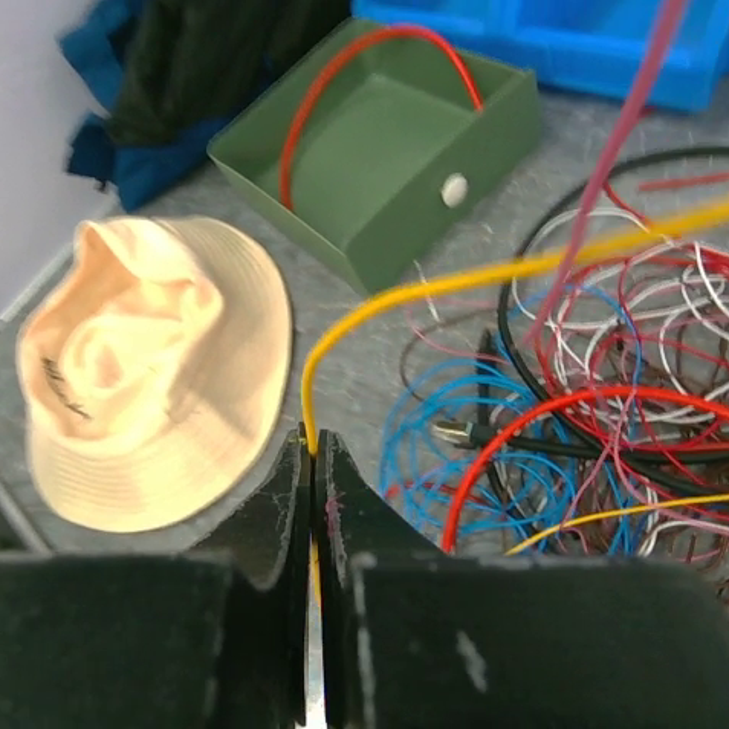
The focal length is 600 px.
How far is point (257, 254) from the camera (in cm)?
50.2
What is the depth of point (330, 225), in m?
0.492
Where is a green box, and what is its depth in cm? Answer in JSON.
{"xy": [388, 164], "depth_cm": 50.0}
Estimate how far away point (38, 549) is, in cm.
44.3
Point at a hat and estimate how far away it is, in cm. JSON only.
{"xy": [144, 362], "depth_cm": 39.5}
